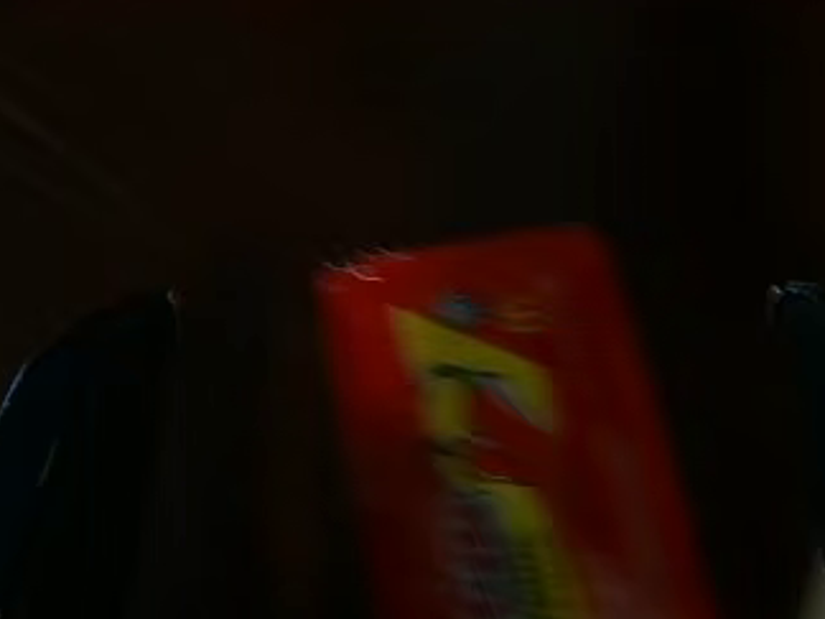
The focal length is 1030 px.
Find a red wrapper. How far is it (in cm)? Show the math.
Position in the image: (528, 515)
Edge pixels: (368, 560), (683, 499)
Size in pixels = sqrt((683 - 368)^2 + (560 - 499)^2) = 321 px
True size: about 3.2 cm
Depth = focal length * true size / size in pixels = 1030 * 3.2 / 321 = 10.3 cm
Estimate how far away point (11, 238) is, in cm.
13.7
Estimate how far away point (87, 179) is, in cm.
14.0
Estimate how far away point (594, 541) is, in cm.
10.2
